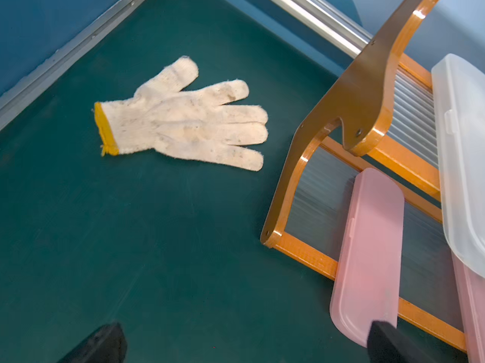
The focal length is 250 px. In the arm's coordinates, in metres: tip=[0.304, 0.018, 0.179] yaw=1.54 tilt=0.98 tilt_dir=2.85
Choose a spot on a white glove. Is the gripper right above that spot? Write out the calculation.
White glove: pixel (187, 124)
Where the gripper would land: (181, 323)
Offset right in the picture ≈ -0.017 m (measured in the arm's xy plane; from this camera angle, the point appears right of the landing spot)
Offset up in the picture ≈ 0.195 m
Picture right, in the arm's axes = (cos(yaw), sin(yaw)) = (cos(1.54), sin(1.54)) = (0.031, 1.000)
Picture up, in the arm's axes = (-sin(yaw), cos(yaw)) = (-1.000, 0.031)
Move = offset right × picture right + offset up × picture up = -0.017 × (0.031, 1.000) + 0.195 × (-1.000, 0.031) = (-0.196, -0.011) m
Target = tip + move = (0.304, 0.018) + (-0.196, -0.011) = (0.108, 0.007) m
Distance to move = √((-0.196)² + (-0.011)²) = 0.196 m
Lined up (within 0.02 m)? 0.196 ≥ 0.02, so no
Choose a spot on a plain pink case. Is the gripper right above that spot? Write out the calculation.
Plain pink case: pixel (364, 301)
Where the gripper would land: (181, 323)
Offset right in the picture ≈ 0.179 m
Offset up in the picture ≈ 0.018 m
Picture right, in the arm's axes = (cos(yaw), sin(yaw)) = (cos(1.54), sin(1.54)) = (0.031, 1.000)
Picture up, in the arm's axes = (-sin(yaw), cos(yaw)) = (-1.000, 0.031)
Move = offset right × picture right + offset up × picture up = 0.179 × (0.031, 1.000) + 0.018 × (-1.000, 0.031) = (-0.012, 0.180) m
Target = tip + move = (0.304, 0.018) + (-0.012, 0.180) = (0.292, 0.198) m
Distance to move = √((-0.012)² + 0.180²) = 0.180 m
Lined up (within 0.02 m)? 0.180 ≥ 0.02, so no
